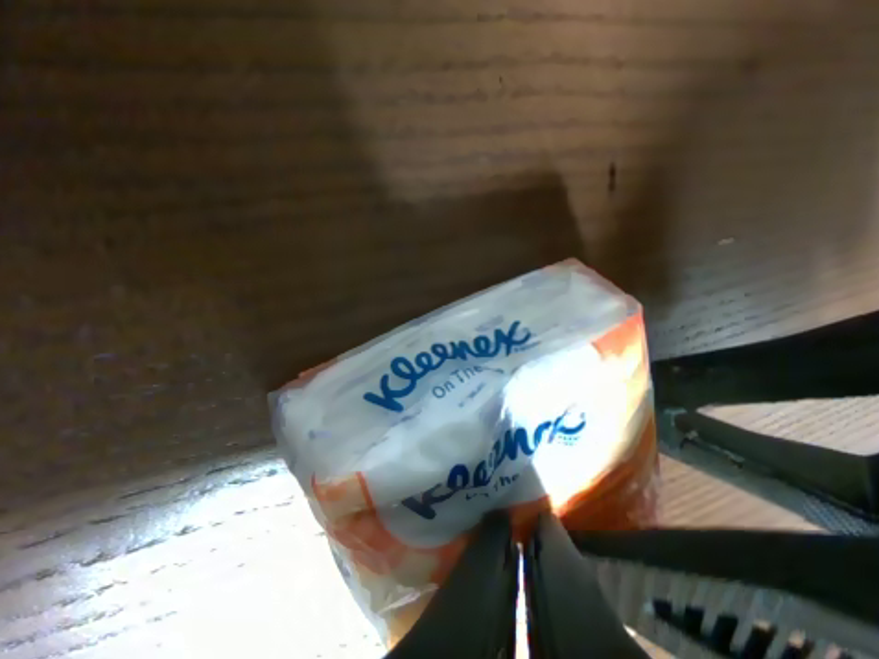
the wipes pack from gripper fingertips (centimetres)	2.8
